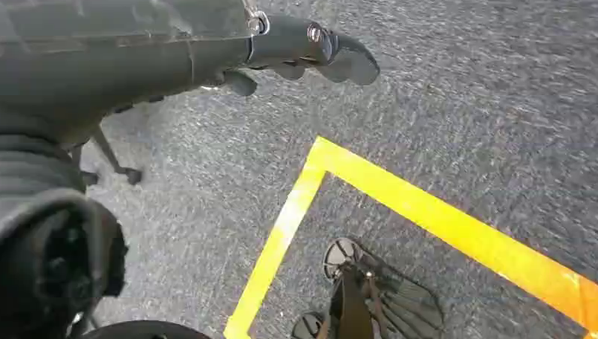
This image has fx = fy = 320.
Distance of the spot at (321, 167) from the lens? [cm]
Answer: Roughly 51.8 centimetres
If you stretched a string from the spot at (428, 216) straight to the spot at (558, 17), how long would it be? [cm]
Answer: Roughly 26.7 centimetres
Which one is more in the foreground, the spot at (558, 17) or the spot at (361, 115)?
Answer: The spot at (558, 17)
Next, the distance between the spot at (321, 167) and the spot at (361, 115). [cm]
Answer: Roughly 10.3 centimetres
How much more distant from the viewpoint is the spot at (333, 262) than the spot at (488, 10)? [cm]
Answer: Roughly 9.1 centimetres
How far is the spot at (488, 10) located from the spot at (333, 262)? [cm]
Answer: Roughly 39.0 centimetres
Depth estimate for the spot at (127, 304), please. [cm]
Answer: Roughly 82.5 centimetres
